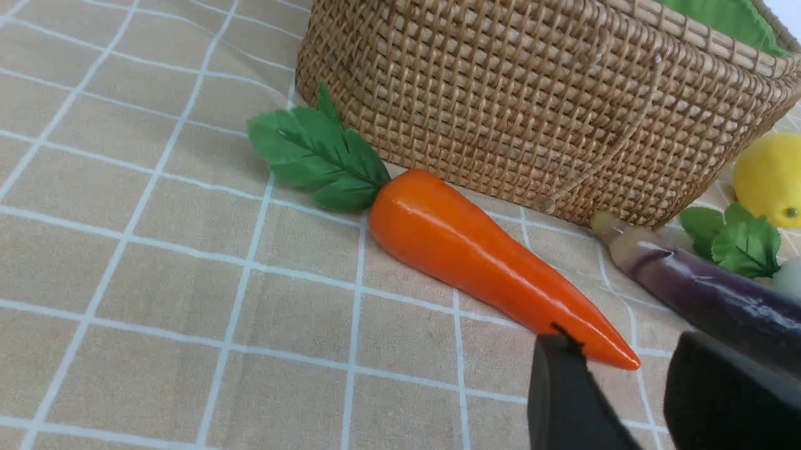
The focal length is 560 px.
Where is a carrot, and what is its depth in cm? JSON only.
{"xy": [432, 229], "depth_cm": 25.4}
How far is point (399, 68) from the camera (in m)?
0.270
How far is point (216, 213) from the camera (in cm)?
25.5
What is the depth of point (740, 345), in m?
0.290
